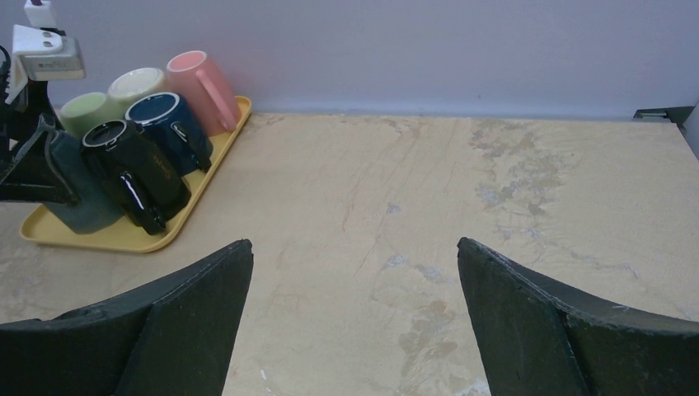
Operator: The pink mug would end up on which side, left or right, if the picture were turned through 180°?
Robot: Right.
Operator: In a horizontally flipped print of this photo, which half, left or right, should you tell a friend to check for the pink mug?
Robot: Right.
